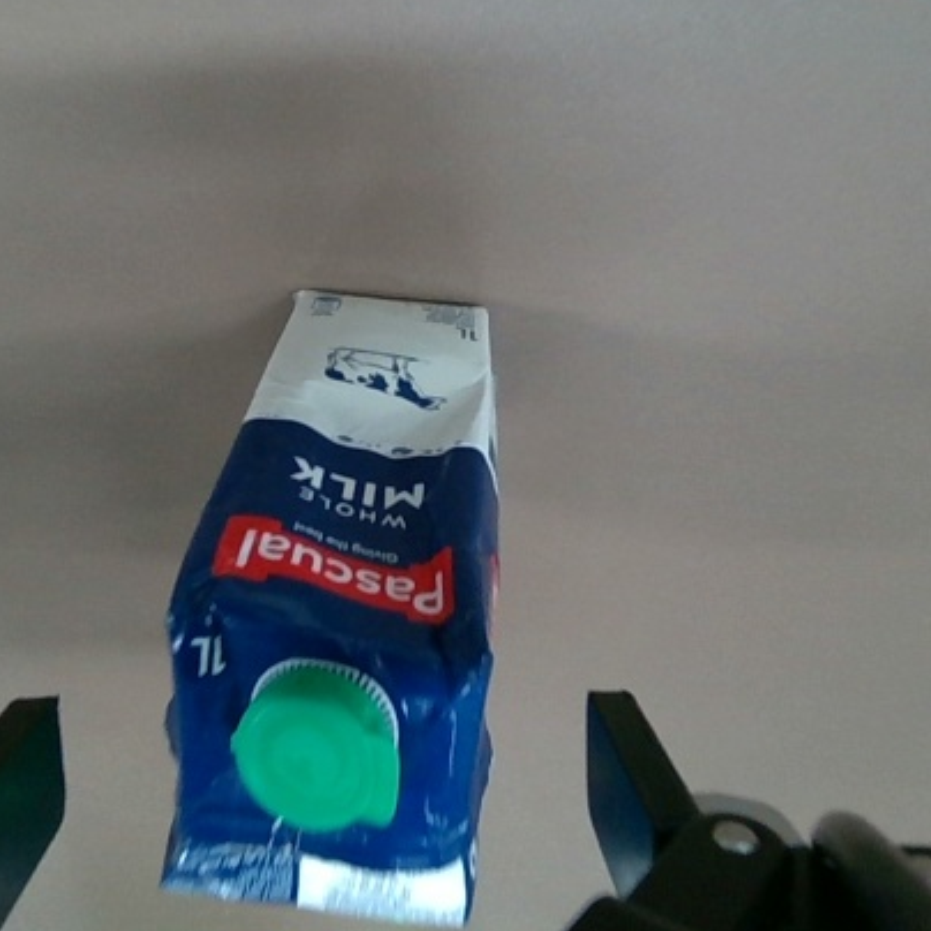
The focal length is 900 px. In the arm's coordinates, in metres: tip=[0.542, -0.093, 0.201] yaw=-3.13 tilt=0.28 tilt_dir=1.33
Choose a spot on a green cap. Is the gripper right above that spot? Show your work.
Green cap: at (314, 745)
Spot straight below the gripper: (334, 647)
Gap right in the image ≈ -0.003 m
Gap up in the image ≈ -0.014 m
Image right, in the arm's axes = (cos(yaw), sin(yaw)) = (cos(-3.13), sin(-3.13)) = (-1.000, -0.012)
Image up, in the arm's axes = (-sin(yaw), cos(yaw)) = (0.012, -1.000)
Move = gap right × image right + gap up × image up = -0.003 × (-1.000, -0.012) + (-0.014) × (0.012, -1.000) = (0.003, 0.014) m
Goal = tip + move = (0.542, -0.093) + (0.003, 0.014) = (0.545, -0.079) m
Distance to move = √(0.003² + 0.014²) = 0.014 m
Lined up (within 0.02 m)? 0.014 < 0.02, so yes
